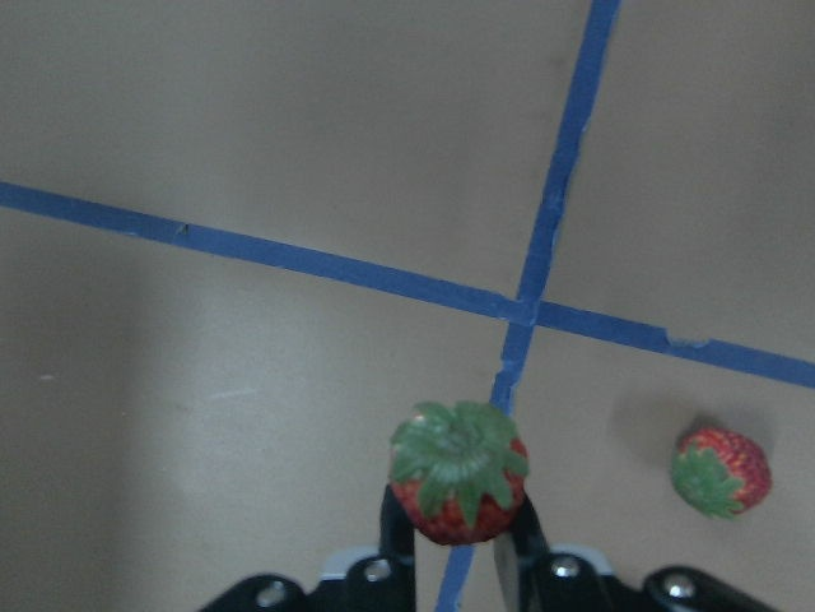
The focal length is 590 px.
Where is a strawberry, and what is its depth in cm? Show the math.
Pixel: (460, 466)
Edges: (459, 402), (459, 543)
Apparent size = 543 - 402 = 141 px
True size ≈ 3.3 cm
Depth = focal length * true size / apparent size = 590 * 3.3 / 141 = 13.8 cm
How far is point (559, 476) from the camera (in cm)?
23.9
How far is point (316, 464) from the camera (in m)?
0.246
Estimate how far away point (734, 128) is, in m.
0.210
